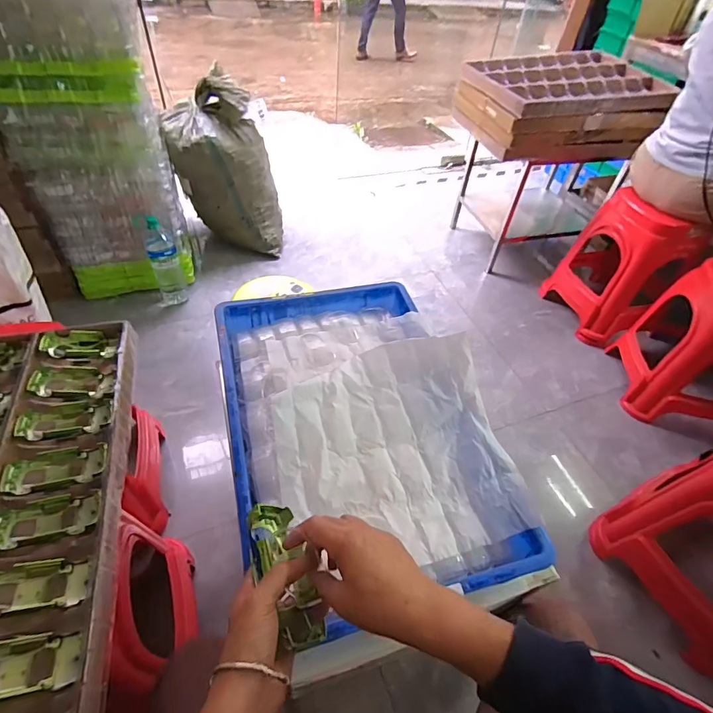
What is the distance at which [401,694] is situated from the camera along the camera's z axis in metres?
0.818

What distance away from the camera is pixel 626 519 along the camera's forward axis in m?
1.003

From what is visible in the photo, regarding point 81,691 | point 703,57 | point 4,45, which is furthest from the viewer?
point 703,57

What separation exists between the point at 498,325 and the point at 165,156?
1.335 m

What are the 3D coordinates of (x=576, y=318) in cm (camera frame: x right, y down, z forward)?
(86.8, -15.0, 163.1)

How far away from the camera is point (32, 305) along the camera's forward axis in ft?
3.149

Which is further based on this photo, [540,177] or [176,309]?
[540,177]

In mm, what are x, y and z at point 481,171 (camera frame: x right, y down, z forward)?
(764, -1133, 2532)

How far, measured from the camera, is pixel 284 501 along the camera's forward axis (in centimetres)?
53.6

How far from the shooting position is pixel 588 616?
989mm

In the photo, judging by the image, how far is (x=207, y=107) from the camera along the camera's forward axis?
157.3cm

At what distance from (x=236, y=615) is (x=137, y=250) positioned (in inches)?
57.41

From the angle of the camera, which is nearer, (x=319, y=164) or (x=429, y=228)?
(x=429, y=228)

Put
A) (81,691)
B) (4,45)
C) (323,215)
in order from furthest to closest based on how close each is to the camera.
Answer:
(323,215), (4,45), (81,691)

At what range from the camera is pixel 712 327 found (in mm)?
1141

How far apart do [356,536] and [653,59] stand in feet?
6.990

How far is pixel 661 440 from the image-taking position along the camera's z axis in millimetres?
1333

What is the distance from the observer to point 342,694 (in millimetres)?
891

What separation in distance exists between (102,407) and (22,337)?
221mm

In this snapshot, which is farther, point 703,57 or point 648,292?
point 648,292

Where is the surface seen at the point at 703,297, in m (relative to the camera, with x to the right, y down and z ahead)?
(0.985, -0.168, 1.176)

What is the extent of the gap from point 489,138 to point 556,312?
2.374ft

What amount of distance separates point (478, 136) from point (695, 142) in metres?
0.698
